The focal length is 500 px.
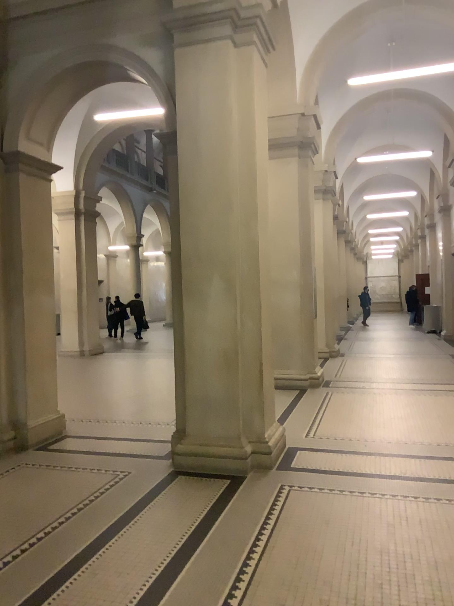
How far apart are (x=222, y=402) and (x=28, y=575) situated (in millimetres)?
2120

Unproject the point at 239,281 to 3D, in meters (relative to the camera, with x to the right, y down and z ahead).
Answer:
(0.12, -0.13, 4.55)

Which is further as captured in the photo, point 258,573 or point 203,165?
point 203,165

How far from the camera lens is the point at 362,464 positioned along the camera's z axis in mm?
4504

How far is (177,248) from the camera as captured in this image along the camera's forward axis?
4793 millimetres

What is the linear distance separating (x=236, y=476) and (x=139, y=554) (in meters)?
1.41

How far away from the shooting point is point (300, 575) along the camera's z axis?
9.30 feet

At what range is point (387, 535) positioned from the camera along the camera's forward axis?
3277 millimetres

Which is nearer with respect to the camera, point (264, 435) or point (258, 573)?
point (258, 573)

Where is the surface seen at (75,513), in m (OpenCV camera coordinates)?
(-1.12, 1.62, 3.72)

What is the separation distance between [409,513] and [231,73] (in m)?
4.05

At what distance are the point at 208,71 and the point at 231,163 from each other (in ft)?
2.92

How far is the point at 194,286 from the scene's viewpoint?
4.69 metres

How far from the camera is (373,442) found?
4.91m

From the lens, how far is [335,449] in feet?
15.8

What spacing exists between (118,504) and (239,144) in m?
3.29

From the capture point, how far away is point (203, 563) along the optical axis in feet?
9.82

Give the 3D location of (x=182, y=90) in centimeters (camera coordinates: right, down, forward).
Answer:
(-42, -195, 473)

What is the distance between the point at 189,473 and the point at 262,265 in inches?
80.4

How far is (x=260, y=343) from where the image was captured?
476cm
